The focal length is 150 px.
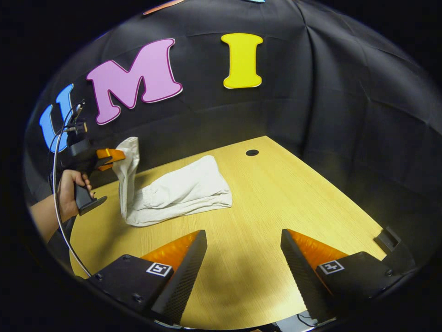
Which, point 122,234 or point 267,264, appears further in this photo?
point 122,234

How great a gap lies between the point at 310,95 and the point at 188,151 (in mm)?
700

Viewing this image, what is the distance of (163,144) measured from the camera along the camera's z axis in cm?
63.3

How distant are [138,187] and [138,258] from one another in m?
0.624

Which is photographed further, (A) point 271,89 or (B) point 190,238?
(A) point 271,89

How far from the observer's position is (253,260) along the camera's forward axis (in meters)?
0.235

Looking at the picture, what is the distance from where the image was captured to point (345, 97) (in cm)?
41.2

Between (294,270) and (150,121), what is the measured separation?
651 mm

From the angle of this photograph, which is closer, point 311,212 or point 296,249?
point 296,249

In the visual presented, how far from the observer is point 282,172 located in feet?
1.506

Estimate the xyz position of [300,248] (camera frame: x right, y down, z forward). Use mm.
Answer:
(62, 76, 89)

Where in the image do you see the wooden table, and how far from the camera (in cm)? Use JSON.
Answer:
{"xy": [275, 203], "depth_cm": 35.8}

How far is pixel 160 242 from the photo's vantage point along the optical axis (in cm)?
32.2

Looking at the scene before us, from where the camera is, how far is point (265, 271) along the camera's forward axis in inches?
8.04

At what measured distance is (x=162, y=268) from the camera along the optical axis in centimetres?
6.7

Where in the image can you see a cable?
[54,180]

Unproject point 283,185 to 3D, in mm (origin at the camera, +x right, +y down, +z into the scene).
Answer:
(187, 66, 408)

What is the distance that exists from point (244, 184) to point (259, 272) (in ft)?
0.977

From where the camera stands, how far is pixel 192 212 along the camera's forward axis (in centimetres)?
40.0

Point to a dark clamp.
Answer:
(387,240)
